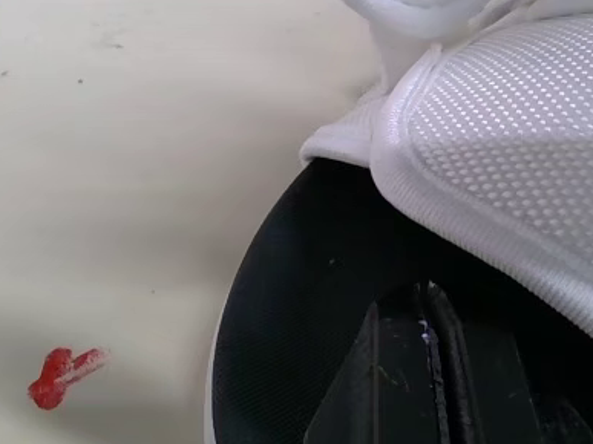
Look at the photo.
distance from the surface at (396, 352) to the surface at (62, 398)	0.07 m.
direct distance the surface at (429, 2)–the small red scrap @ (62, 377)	0.09 m.
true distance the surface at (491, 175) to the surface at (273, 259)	0.05 m.
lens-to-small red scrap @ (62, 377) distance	0.12 m.
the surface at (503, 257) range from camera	0.07 m.
